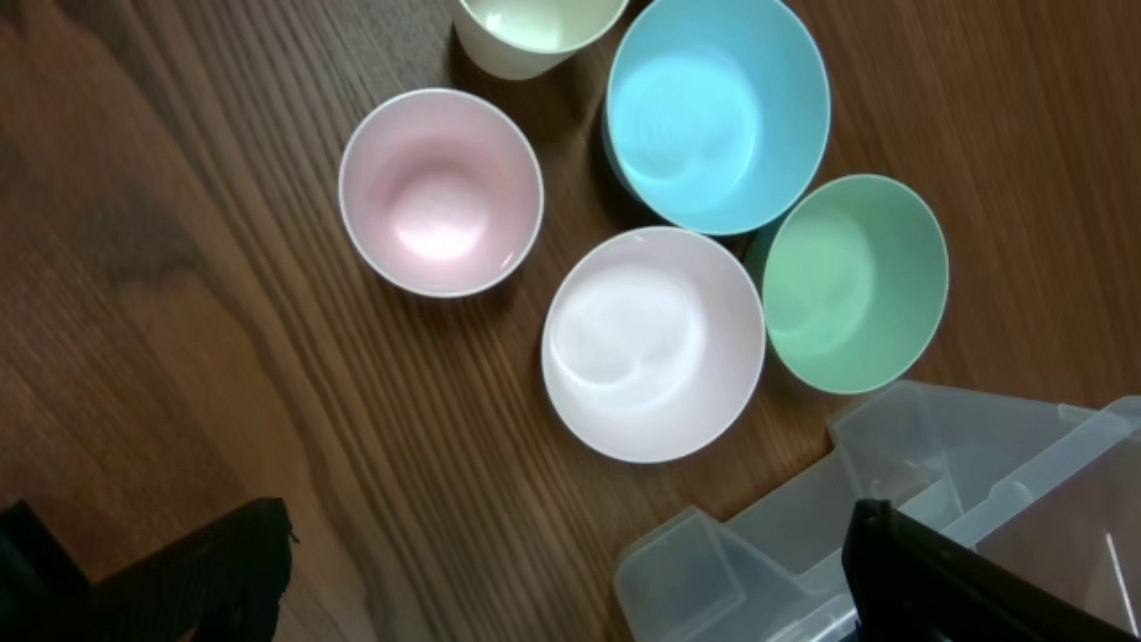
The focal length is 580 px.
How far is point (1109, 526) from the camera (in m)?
0.45
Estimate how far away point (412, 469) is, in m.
0.31
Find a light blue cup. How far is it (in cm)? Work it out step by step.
Pixel: (719, 106)
Edges: (607, 117), (829, 117)
Apparent size = 829 - 607 = 222 px
Real size ~ 11.4 cm
Depth = focal length * real size / apparent size = 580 * 11.4 / 222 = 29.8 cm
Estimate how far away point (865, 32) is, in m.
0.34
